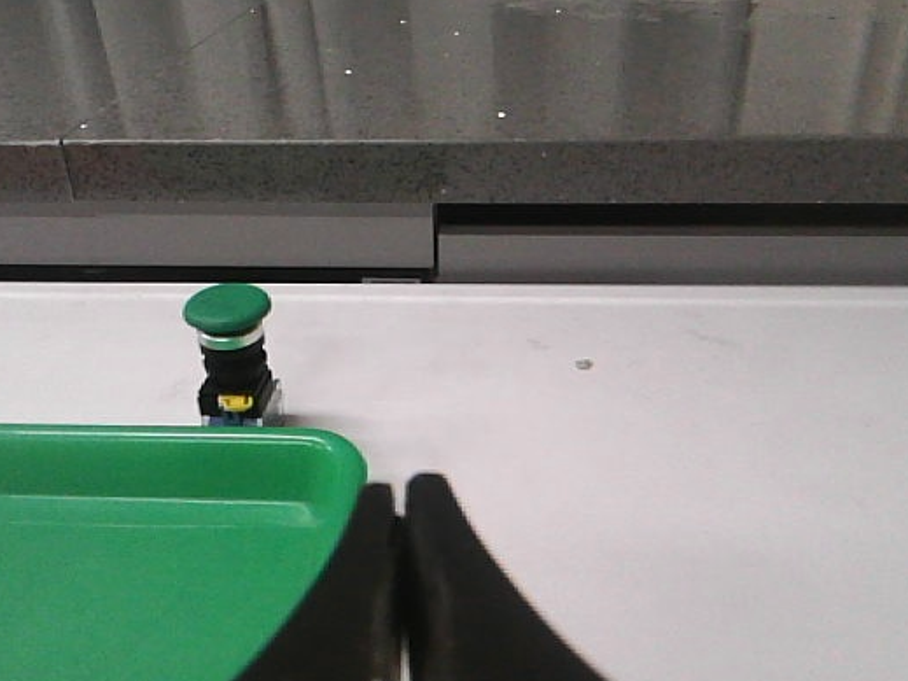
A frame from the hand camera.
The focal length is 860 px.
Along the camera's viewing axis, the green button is 37.6 cm out.
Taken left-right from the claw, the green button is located 8.0 cm to the left.
